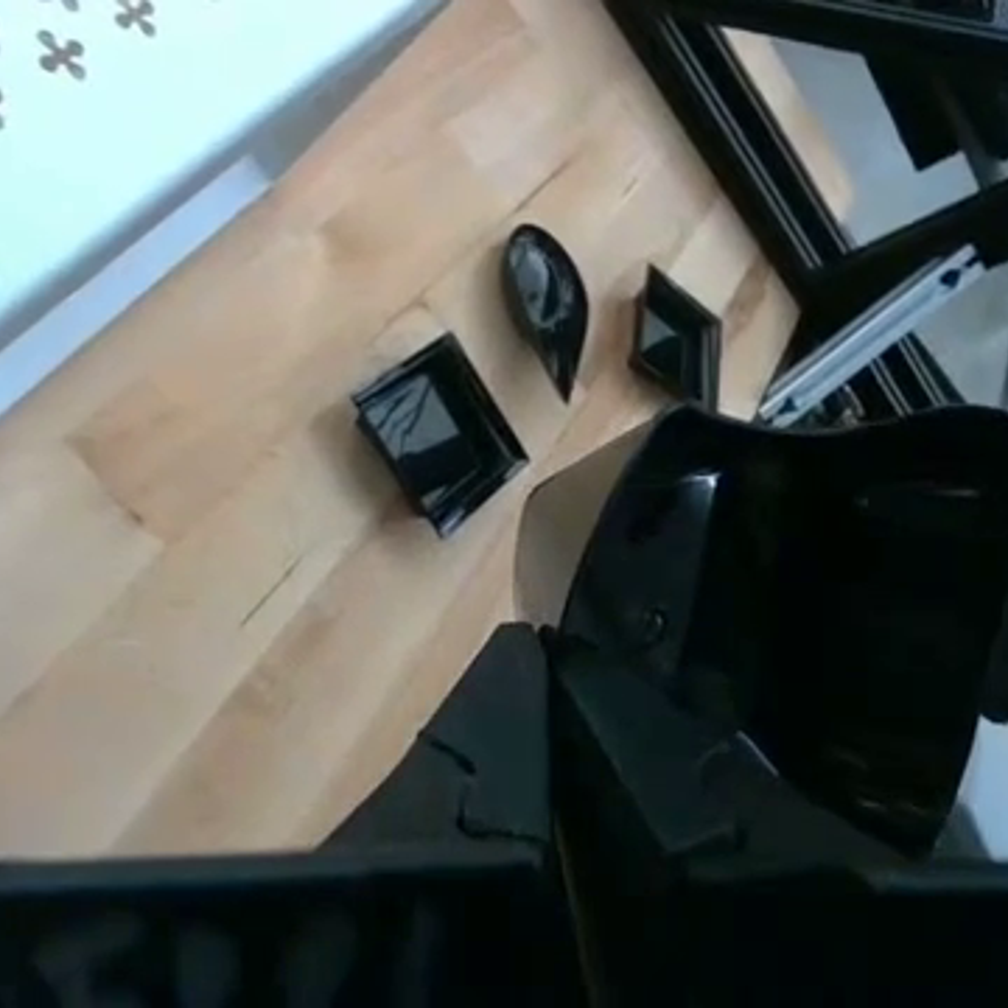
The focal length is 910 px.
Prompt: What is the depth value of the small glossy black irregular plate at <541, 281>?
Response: In this image, the depth of the small glossy black irregular plate at <541, 281> is roughly 41.6 cm.

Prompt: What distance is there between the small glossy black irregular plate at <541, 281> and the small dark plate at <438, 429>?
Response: The small glossy black irregular plate at <541, 281> and the small dark plate at <438, 429> are 10.4 cm apart.

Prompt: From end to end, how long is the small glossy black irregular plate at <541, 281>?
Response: The length of the small glossy black irregular plate at <541, 281> is about 6.7 cm.

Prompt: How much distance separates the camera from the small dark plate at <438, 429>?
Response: The z-distance from the camera to the small dark plate at <438, 429> is 35.8 cm.

